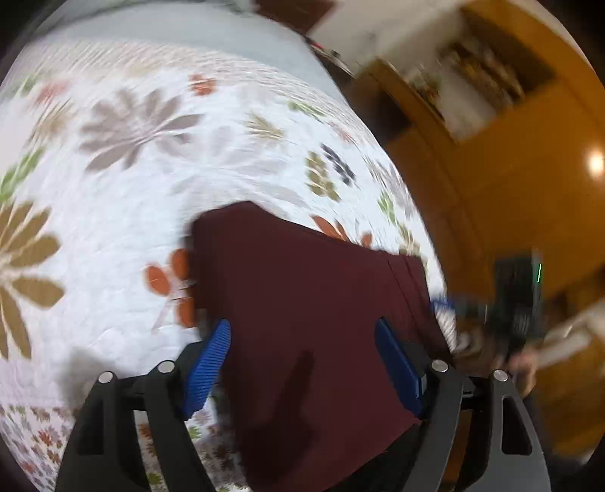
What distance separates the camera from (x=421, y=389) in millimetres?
65

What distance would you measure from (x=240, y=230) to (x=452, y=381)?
0.169 m

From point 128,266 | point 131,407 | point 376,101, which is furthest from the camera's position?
point 376,101

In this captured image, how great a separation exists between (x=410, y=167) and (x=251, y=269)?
1.576 metres

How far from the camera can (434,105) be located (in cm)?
130.1

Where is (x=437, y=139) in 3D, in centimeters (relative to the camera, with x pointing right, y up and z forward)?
(89.7, 79.2, 121.2)

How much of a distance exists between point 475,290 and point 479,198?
536 millimetres

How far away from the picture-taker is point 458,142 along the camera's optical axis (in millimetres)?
1088

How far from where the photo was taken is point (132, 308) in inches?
5.37

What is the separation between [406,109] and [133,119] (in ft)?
6.019

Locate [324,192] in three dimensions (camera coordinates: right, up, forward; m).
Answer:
(0.033, 0.097, 0.328)

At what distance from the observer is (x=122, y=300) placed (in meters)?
0.133

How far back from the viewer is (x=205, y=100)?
271mm

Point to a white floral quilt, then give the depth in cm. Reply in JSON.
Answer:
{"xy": [132, 189], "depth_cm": 16.7}

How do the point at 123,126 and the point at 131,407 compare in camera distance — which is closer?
the point at 131,407

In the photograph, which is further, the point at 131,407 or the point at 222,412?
the point at 222,412

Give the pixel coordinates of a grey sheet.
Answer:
(189, 25)

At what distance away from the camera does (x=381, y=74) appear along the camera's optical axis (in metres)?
1.518

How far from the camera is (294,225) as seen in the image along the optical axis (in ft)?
0.701
